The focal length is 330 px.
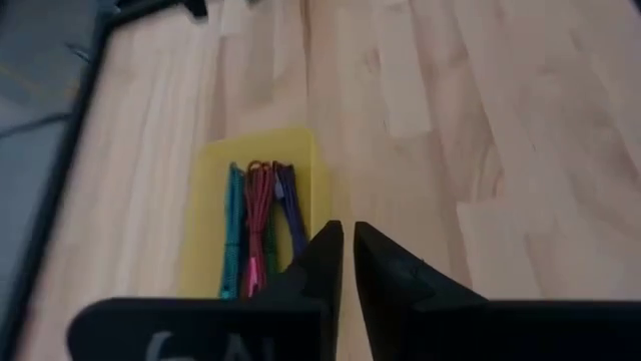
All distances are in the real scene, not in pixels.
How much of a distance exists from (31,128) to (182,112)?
7.896 feet

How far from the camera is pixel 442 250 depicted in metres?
0.28

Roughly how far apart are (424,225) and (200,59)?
0.41m

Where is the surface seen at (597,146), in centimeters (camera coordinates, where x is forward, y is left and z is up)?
(27.6, -23.7, 3.2)

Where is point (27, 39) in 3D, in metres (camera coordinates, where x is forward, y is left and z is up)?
(2.622, 2.406, 1.172)

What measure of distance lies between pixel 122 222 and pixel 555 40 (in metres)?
0.54

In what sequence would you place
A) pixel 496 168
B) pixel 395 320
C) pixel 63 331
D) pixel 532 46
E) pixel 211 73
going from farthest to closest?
1. pixel 211 73
2. pixel 63 331
3. pixel 532 46
4. pixel 496 168
5. pixel 395 320

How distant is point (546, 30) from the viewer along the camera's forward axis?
32.9cm

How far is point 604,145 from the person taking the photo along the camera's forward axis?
27.5cm

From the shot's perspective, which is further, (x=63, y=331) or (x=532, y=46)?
(x=63, y=331)

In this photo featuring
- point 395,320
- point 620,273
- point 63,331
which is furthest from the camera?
point 63,331

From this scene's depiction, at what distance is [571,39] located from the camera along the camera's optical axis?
31.7 centimetres

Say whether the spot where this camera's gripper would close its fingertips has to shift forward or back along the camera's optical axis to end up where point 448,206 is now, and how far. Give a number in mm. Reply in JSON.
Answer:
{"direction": "forward", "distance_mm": 187}

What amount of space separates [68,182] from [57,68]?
2.51m

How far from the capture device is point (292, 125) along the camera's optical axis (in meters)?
0.39

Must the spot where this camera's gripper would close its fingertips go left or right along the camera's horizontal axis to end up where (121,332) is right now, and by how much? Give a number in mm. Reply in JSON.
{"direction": "left", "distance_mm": 32}

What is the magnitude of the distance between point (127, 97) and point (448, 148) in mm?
493

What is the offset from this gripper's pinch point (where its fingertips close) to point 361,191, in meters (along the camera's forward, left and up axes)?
(0.219, -0.029, 0.012)

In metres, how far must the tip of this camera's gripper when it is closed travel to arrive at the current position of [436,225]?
0.21

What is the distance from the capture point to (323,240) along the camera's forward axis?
0.291 feet

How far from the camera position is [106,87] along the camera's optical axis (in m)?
0.55

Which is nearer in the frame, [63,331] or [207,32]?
[63,331]

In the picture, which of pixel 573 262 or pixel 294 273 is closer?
pixel 294 273

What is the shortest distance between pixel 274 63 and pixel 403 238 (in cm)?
28.8

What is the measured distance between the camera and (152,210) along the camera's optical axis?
0.41 m

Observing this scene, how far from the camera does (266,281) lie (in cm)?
30.3

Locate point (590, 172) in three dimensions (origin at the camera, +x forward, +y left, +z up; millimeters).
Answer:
(271, -226, 9)
